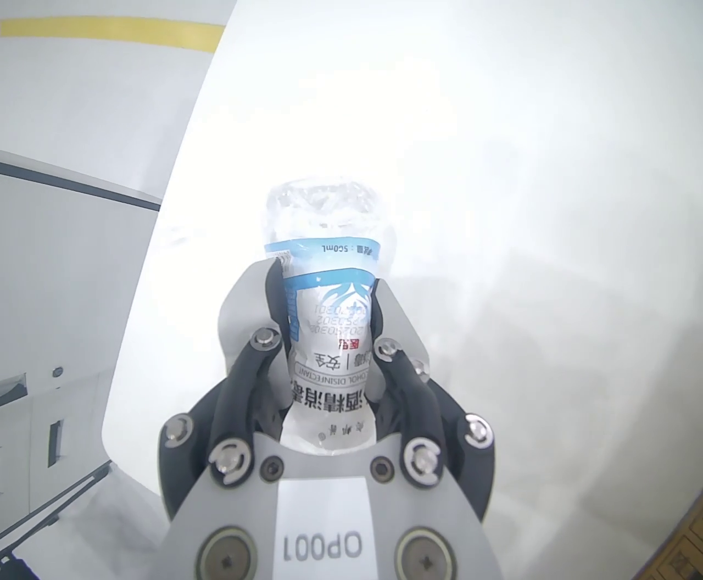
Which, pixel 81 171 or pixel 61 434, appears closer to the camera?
pixel 61 434

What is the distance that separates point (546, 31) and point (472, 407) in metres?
0.252

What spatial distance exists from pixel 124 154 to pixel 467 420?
50.55 inches

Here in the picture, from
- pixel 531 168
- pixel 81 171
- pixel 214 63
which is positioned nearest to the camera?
pixel 531 168

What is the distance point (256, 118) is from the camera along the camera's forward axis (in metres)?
0.188

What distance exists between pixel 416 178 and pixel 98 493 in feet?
5.671

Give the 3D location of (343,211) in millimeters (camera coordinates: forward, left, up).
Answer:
(122, -4, 34)

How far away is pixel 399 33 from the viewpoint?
0.168m

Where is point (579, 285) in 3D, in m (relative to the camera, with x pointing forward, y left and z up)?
(0.156, -0.153, 0.000)

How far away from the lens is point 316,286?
11.5 cm

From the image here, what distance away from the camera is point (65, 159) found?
0.978 m

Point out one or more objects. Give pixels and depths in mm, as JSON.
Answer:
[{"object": "white table", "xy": [495, 166], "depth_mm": 162}, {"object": "blue-labelled bottle", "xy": [324, 230], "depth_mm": 118}]

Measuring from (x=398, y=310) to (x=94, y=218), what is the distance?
58.6 cm

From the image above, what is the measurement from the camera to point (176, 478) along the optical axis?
60 millimetres

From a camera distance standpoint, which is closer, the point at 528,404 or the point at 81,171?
the point at 528,404

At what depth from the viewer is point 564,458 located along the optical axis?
16.1cm

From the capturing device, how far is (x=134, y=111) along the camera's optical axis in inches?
35.60

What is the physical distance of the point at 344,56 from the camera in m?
0.175
